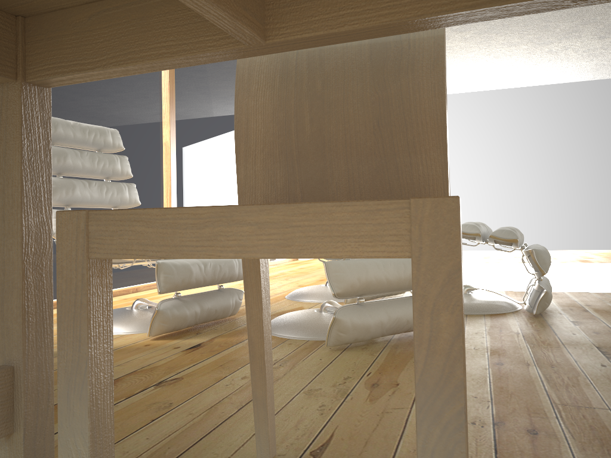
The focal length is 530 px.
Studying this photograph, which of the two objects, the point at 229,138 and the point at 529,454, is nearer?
the point at 529,454

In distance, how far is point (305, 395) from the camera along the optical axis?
131 centimetres

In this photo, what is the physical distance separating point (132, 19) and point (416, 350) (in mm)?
536

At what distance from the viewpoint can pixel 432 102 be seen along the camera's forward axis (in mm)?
810

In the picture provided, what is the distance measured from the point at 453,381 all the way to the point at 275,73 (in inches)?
24.7

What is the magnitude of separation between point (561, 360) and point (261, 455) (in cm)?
106

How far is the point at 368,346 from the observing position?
182 centimetres

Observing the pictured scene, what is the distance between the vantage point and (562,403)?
1.21m

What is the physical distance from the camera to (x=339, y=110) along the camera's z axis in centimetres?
86

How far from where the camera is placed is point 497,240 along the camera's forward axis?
237 cm

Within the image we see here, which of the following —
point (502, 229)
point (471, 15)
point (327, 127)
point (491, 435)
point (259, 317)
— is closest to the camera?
point (471, 15)

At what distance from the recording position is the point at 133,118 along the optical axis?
12.0 feet

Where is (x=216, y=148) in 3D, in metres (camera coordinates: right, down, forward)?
(-0.80, -0.58, 4.80)

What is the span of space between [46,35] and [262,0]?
1.09 feet

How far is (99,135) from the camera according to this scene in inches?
106

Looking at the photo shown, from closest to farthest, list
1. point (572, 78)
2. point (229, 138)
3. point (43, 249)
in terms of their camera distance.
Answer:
point (43, 249)
point (229, 138)
point (572, 78)

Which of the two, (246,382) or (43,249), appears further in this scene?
(246,382)

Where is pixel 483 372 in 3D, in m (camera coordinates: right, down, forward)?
(0.50, 0.44, 1.48)

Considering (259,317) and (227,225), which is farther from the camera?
(259,317)

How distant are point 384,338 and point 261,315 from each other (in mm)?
1128

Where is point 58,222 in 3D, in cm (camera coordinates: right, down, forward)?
(-26, 1, 55)

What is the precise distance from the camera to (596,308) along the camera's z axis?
8.24 ft

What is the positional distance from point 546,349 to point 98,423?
1.57 meters
